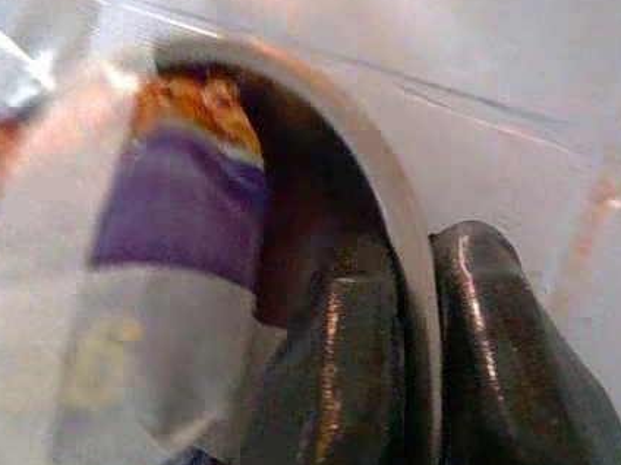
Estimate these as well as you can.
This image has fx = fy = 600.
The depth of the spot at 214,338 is four inches.
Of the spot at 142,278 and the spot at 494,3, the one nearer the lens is the spot at 142,278.
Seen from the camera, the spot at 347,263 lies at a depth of three inches.
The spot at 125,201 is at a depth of four inches.
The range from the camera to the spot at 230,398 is four inches.
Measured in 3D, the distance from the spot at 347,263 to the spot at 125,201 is two inches.
